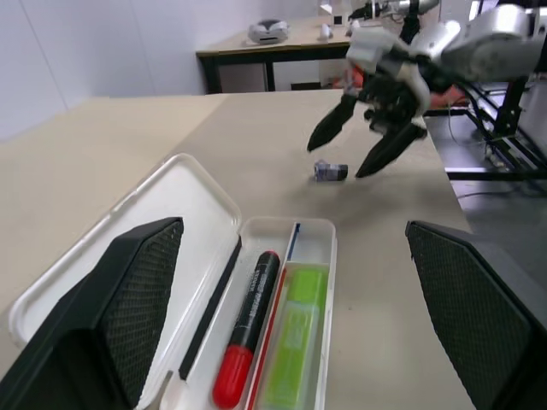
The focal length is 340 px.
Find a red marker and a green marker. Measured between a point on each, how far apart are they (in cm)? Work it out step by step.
Red marker: pixel (231, 382), depth ≈ 20.4 cm
Green marker: pixel (287, 380), depth ≈ 20.4 cm
Offset in the image plane ≈ 3.4 cm
Depth offset = 20.4 - 20.4 = 0.0 cm
Total distance = sqrt(offset in the image plane^2 + depth offset^2) = sqrt(3.4^2 + 0.0^2) = 3.4 cm
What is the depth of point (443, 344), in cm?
8.2
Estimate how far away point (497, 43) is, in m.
0.307
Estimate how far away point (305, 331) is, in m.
0.230
